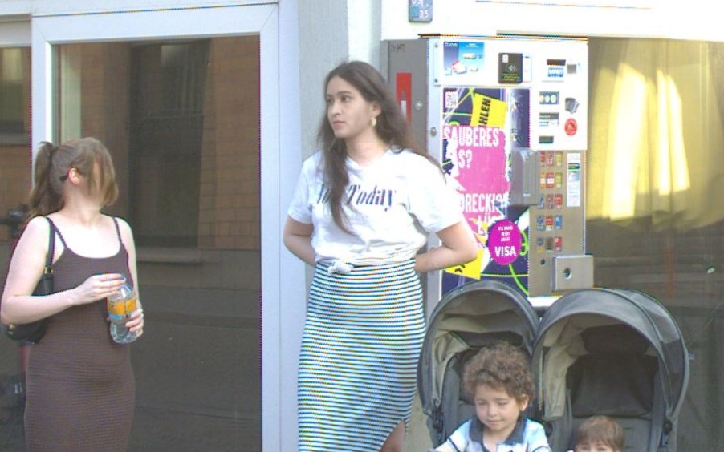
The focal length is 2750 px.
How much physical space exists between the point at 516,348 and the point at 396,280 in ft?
1.77

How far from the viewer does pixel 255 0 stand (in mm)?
9588

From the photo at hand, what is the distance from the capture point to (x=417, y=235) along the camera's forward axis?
8.38 meters

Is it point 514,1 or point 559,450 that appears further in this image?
point 514,1

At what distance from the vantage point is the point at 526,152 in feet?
29.1

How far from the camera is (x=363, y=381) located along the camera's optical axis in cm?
841

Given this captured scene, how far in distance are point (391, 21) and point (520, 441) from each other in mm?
1945

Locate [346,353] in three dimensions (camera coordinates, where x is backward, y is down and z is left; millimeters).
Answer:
(-8405, 384, 47)

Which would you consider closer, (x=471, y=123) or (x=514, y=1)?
(x=471, y=123)

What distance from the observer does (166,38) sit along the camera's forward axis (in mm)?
9852

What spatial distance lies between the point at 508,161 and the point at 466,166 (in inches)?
8.3

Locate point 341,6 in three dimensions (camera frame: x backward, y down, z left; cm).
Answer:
(-905, -72, 7)

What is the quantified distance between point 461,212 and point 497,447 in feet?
3.49

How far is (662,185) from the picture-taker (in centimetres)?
1373

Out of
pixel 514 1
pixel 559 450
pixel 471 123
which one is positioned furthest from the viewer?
pixel 514 1

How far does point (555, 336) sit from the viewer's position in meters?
7.85

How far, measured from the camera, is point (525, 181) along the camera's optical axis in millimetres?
8883

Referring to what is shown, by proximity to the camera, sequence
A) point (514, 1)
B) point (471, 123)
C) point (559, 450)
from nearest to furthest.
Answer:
1. point (559, 450)
2. point (471, 123)
3. point (514, 1)

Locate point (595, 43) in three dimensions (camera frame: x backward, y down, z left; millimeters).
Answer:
(-9602, -637, -818)

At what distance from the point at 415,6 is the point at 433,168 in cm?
74

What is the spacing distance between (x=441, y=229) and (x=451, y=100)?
53cm

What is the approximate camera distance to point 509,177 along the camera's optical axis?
8.81m
